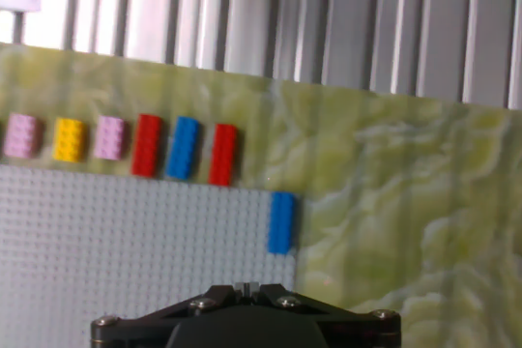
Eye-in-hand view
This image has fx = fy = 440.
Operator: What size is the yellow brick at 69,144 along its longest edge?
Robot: 3.1 centimetres.
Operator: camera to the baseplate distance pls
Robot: 33.6 centimetres.
